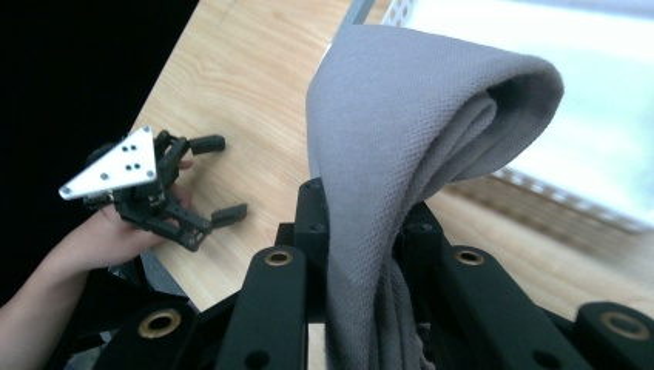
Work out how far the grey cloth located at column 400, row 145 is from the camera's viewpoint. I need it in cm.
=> It's roughly 7.1 cm from the lens.
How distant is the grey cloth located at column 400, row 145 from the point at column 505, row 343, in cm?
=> Straight line: 4.0 cm.
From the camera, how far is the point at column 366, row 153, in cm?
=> The point at column 366, row 153 sits about 7.9 cm away.
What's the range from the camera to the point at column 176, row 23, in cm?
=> I'd say 60.9 cm.
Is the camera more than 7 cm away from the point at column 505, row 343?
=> no
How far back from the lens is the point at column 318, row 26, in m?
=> The camera is 0.386 m from the point at column 318, row 26.
